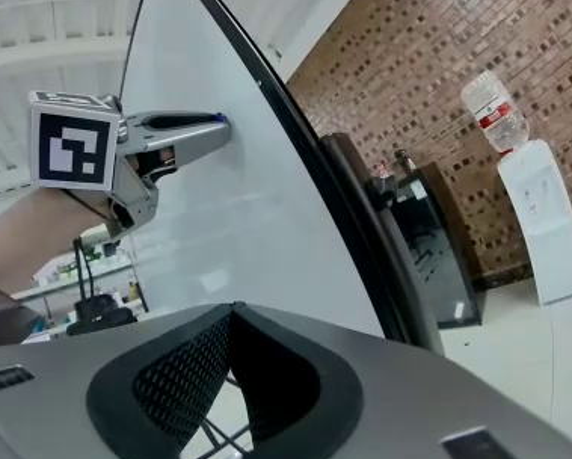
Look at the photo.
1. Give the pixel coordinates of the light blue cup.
I don't see the light blue cup anywhere in the frame.
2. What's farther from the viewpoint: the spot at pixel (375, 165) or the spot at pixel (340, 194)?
The spot at pixel (375, 165)
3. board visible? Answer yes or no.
Yes
